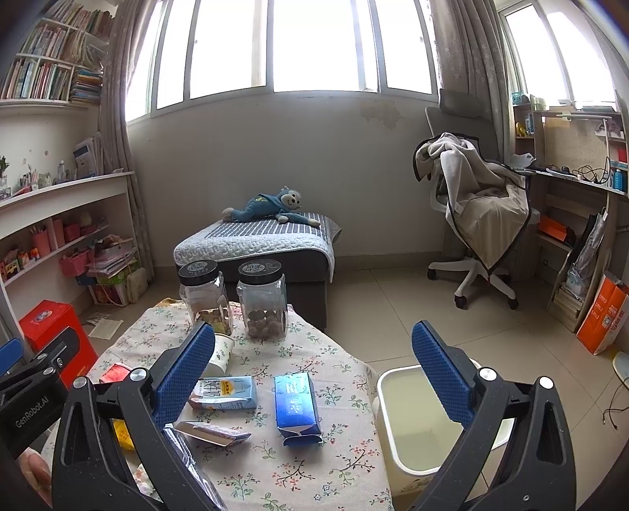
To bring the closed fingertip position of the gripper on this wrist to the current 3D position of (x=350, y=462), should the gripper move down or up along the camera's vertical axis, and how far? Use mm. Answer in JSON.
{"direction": "down", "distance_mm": 245}

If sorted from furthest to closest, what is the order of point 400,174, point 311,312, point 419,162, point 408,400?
point 400,174 > point 419,162 > point 311,312 > point 408,400

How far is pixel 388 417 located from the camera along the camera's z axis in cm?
31.9

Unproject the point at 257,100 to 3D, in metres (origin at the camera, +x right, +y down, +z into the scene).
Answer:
(-0.315, -0.858, 1.104)

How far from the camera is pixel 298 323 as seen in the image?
0.57 meters

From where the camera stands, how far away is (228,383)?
35.0 cm

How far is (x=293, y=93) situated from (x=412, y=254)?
1201 millimetres

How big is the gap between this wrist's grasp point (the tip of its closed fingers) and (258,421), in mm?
303

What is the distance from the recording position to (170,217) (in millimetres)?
1289

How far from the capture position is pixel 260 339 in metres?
0.51

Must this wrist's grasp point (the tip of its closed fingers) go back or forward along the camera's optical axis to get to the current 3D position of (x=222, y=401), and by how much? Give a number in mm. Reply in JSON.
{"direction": "forward", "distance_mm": 192}

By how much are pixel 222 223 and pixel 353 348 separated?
0.77 meters

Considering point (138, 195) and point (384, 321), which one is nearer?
point (384, 321)

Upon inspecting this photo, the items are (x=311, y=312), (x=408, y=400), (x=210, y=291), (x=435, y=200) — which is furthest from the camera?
(x=435, y=200)

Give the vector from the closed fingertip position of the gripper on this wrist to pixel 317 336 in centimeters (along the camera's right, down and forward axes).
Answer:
(0.4, 14.7, 41.2)

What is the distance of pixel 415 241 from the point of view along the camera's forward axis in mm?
1447

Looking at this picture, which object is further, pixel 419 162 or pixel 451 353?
pixel 419 162

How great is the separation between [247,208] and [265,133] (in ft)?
1.54

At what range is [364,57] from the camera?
107.3cm

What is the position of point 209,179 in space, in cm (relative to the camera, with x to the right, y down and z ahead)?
(-59.7, -44.2, 123.5)

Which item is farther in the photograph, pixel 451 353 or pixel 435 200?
pixel 435 200

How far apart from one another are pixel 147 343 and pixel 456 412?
0.63 metres

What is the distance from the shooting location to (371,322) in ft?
3.19

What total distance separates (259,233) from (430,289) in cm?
90.9

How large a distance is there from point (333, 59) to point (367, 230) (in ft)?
3.52

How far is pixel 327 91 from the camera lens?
1.11 m

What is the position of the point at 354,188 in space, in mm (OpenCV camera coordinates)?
(223, -383, 1314)
